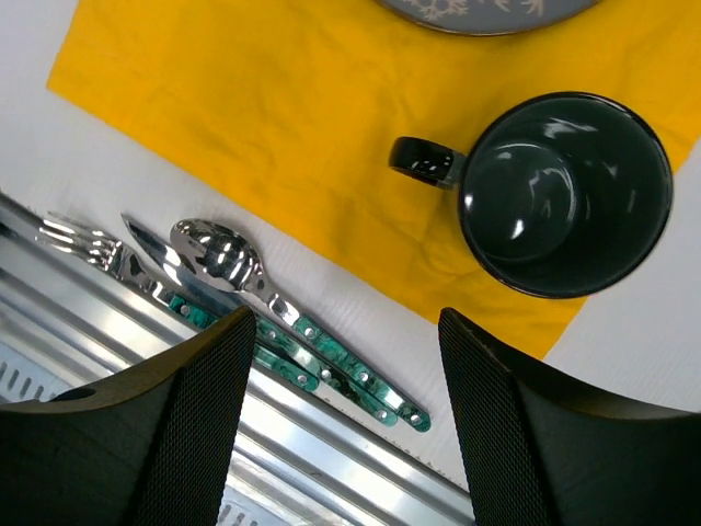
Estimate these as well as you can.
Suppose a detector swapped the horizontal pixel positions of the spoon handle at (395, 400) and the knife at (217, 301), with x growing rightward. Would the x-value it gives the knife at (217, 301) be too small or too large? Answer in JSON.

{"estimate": "too large"}

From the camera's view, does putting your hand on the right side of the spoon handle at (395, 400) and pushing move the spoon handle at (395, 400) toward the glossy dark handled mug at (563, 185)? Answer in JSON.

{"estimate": "no"}

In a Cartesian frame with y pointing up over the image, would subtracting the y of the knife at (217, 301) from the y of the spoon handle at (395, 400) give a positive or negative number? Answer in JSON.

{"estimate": "negative"}

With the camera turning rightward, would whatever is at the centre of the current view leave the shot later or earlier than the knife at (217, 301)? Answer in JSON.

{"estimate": "later"}

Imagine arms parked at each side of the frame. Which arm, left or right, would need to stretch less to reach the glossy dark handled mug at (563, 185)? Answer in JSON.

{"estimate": "right"}

